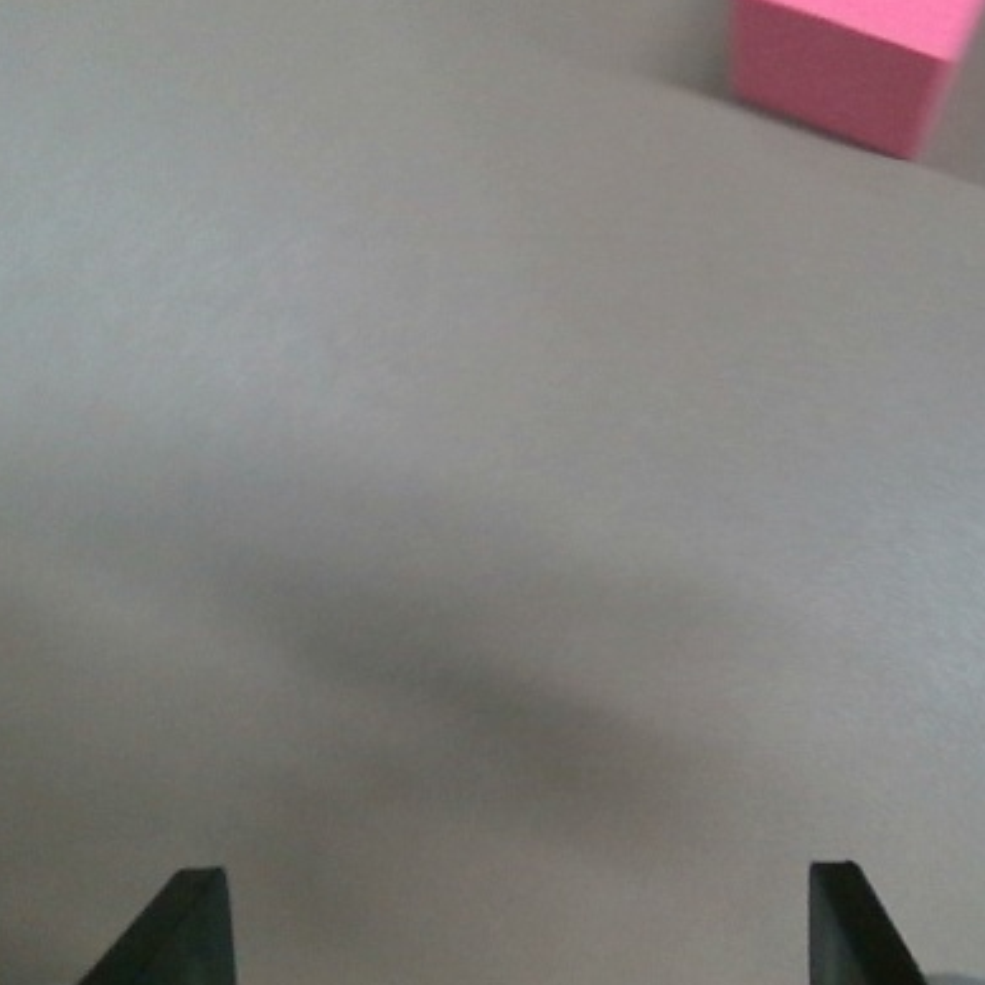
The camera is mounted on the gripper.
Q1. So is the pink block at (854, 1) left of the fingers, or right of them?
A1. Right

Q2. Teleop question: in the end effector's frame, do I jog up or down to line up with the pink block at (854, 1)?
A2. Up

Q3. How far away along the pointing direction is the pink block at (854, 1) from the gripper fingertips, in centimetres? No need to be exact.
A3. 10 centimetres

